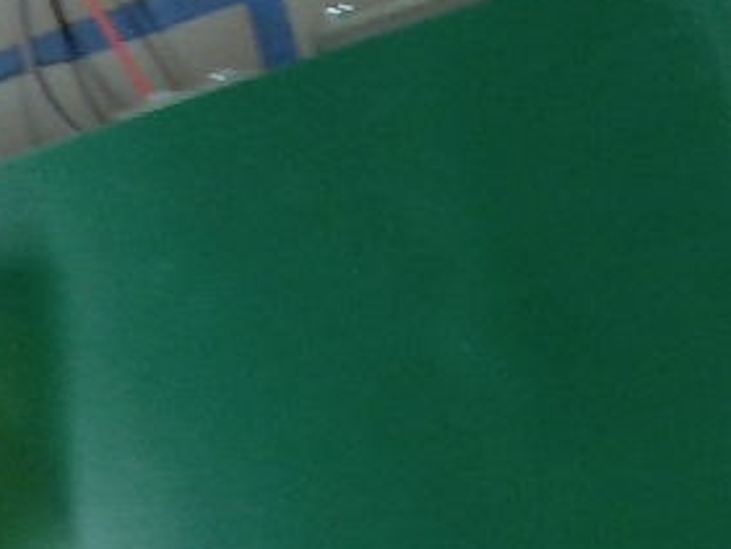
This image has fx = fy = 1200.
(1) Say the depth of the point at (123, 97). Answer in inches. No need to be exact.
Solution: 13 inches
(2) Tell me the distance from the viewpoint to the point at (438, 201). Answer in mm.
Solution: 236 millimetres
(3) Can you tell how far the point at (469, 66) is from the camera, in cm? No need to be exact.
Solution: 23 centimetres
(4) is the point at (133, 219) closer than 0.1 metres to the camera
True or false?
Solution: false
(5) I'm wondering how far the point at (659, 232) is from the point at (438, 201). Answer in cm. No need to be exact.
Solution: 4 centimetres
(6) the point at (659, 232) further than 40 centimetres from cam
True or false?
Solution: false
